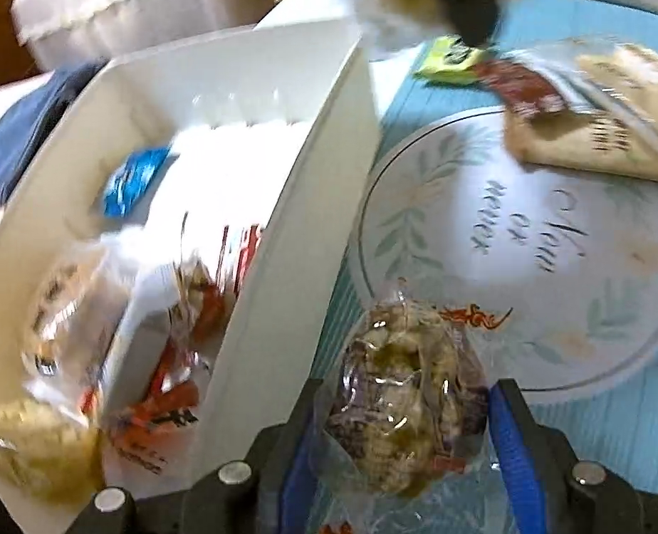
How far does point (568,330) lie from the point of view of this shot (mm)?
194

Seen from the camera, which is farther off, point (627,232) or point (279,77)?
point (279,77)

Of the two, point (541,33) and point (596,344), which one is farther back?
point (541,33)

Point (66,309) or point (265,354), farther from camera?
point (66,309)

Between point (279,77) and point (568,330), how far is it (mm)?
247

